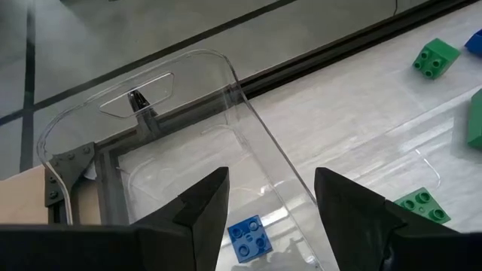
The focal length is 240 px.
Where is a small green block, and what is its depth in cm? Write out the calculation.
Position in the image: (437, 56)
Edges: (424, 48), (447, 68)
Span in pixels = √((447 − 424)² + (68 − 48)²) = 30 px
Actual span ≈ 3.4 cm
Distance = focal length × actual span / span in pixels = 240 × 3.4 / 30 = 27.2 cm
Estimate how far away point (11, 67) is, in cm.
201.2
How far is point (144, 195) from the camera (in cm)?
28.1
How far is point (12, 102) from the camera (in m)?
1.802
